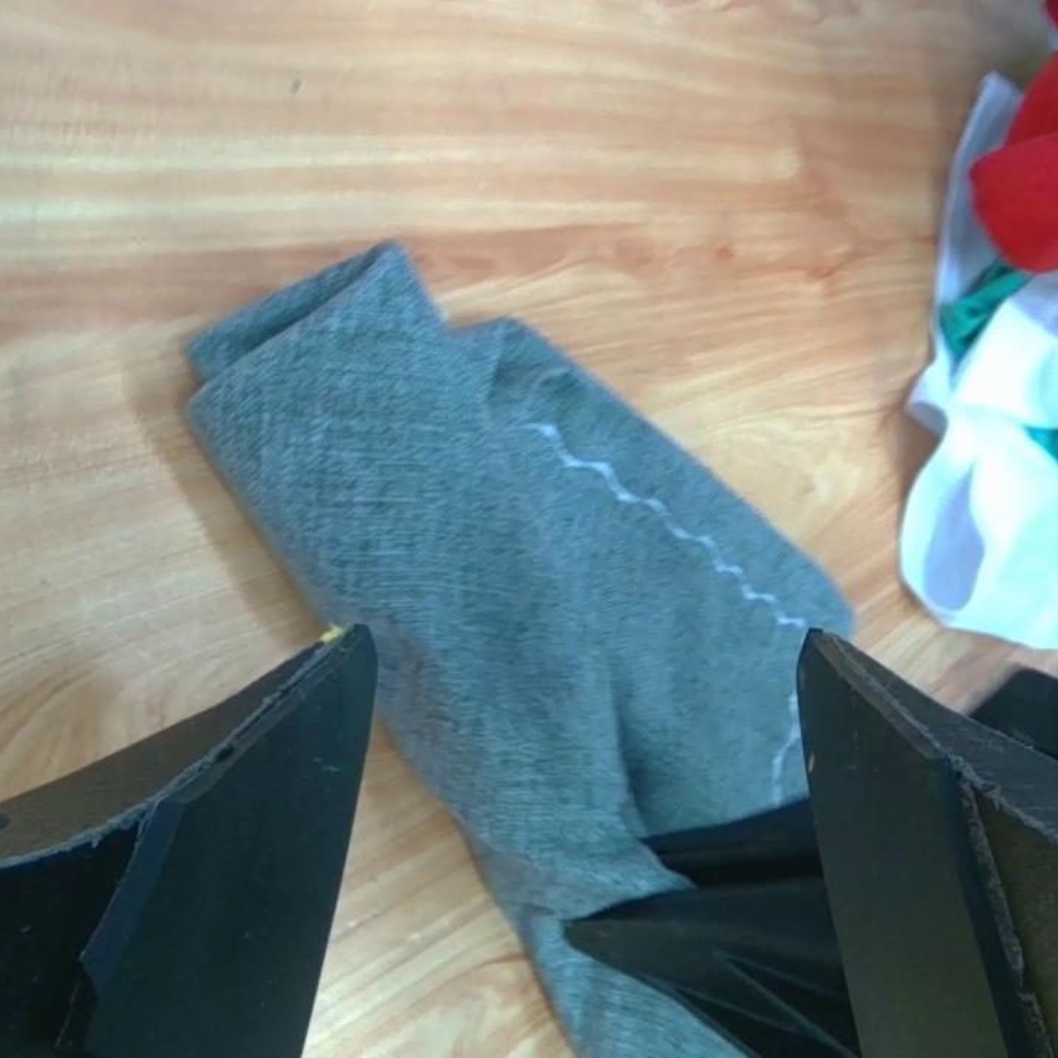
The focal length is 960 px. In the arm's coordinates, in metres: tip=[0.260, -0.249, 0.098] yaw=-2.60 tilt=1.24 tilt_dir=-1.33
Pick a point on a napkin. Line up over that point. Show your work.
Napkin: at (520, 531)
Going straight down, the gripper lands at: (322, 693)
Offset right in the image ~ 0.038 m
Offset up in the image ~ 0.040 m
Image right, in the arm's axes = (cos(yaw), sin(yaw)) = (cos(-2.60), sin(-2.60)) = (-0.857, -0.516)
Image up, in the arm's axes = (-sin(yaw), cos(yaw)) = (0.516, -0.857)
Move = offset right * image right + offset up * image up = 0.038 * (-0.857, -0.516) + 0.040 * (0.516, -0.857) = (-0.012, -0.054) m
Target = tip + move = (0.260, -0.249) + (-0.012, -0.054) = (0.248, -0.303) m
Distance to move = sqrt((-0.012)**2 + (-0.054)**2) = 0.055 m
Lined up already (within 0.02 m)? 0.055 >= 0.02, so no
